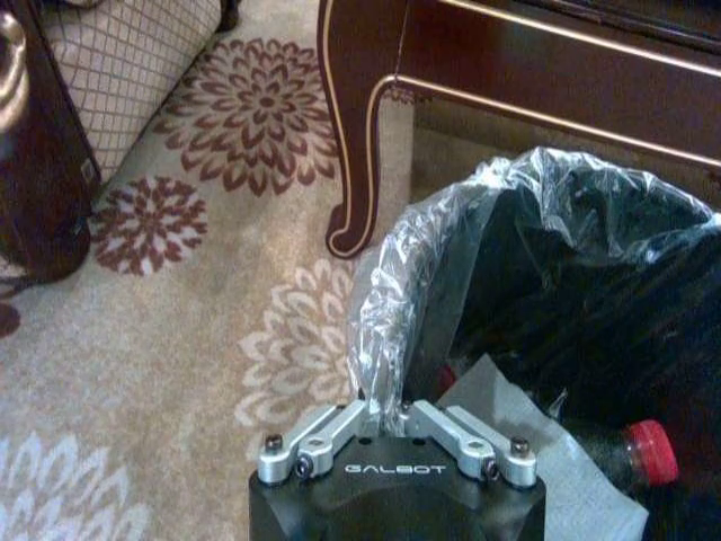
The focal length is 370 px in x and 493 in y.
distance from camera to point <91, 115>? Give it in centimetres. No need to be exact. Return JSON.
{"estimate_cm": 64}
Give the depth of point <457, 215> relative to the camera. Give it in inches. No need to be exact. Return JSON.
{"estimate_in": 8}
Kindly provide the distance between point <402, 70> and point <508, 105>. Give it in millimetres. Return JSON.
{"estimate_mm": 160}
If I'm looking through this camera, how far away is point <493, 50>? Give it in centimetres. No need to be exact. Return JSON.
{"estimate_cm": 50}
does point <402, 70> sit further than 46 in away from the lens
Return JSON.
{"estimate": false}
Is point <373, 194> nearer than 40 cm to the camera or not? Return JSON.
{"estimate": false}
